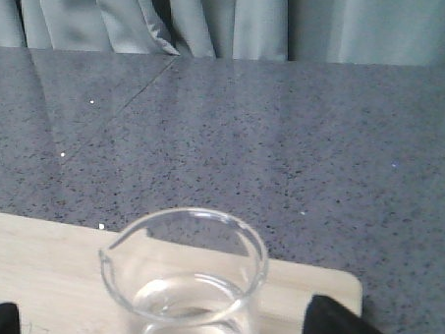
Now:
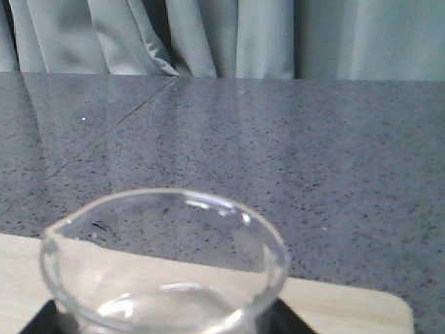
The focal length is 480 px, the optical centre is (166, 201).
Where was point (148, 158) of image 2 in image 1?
[153, 144]
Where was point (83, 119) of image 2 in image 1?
[92, 102]
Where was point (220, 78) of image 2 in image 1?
[218, 58]
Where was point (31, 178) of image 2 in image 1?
[50, 162]
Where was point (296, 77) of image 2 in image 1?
[289, 59]
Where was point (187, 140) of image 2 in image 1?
[187, 126]
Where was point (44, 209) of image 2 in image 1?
[64, 193]
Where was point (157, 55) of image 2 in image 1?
[159, 35]
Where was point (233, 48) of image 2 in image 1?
[230, 29]
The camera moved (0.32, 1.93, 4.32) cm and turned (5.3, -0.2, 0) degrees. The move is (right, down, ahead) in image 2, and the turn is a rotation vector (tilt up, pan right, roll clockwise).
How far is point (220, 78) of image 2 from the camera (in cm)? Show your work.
Same point in image 1: (218, 58)
Lens distortion: small
Corrected for the turn = (218, 58) rotated by (-5.3, 0.2, 0) degrees = (218, 105)
Shift in y = 105 - 78 = 27 px
Pixels from centre = 105 - 201 = -96 px
Depth = (focal length * move down - pixels from centre * move ahead) / shift = (480 * 1.93 - (-96) * 4.32) / 27 = (926.4 - (-414.72)) / 27 = 1341.12 / 27 = 49.7 cm
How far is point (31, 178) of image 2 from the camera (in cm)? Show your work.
Same point in image 1: (50, 162)
Lens distortion: small
Corrected for the turn = (50, 162) rotated by (-5.3, 0.2, 0) degrees = (52, 207)
Shift in y = 207 - 178 = 29 px
Pixels from centre = 207 - 201 = 6 px
Depth = (focal length * move down - pixels from centre * move ahead) / shift = (480 * 1.93 - 6 * 4.32) / 29 = (926.4 - 25.92) / 29 = 900.48 / 29 = 31.1 cm
